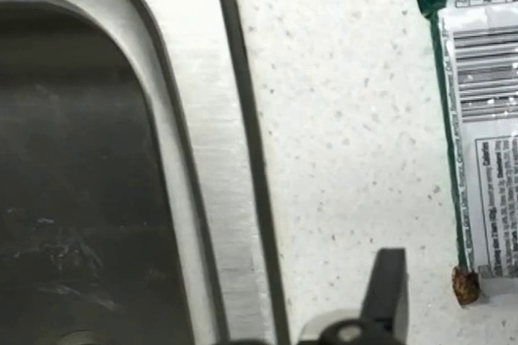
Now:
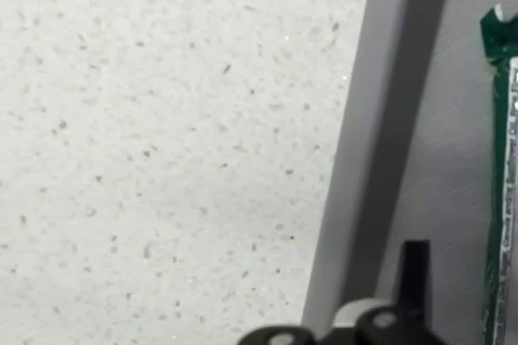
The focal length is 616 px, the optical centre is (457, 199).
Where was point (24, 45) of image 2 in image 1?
[399, 131]
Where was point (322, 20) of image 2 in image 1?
out of view
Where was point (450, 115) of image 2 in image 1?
out of view
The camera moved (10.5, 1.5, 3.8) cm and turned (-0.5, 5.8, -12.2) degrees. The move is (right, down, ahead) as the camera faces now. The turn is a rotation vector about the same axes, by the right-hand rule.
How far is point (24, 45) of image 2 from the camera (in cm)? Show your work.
In image 1: (399, 131)
Lens distortion: small
Corrected for the turn = (399, 131) rotated by (0.5, -5.8, 12.2) degrees = (352, 107)
Shift in x = 352 − 24 = 328 px
Pixels from centre = 352 − 457 = -105 px
Depth = (focal length × move right − pixels from centre × move ahead) ÷ shift = (616 × 10.5 − (-105) × 3.8) ÷ 328 = (6468 − (-399)) ÷ 328 = 6867 ÷ 328 = 20.9 cm
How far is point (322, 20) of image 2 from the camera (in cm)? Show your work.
In image 1: out of view, so can't triangulate
Estimated depth ≈ 19.7 cm
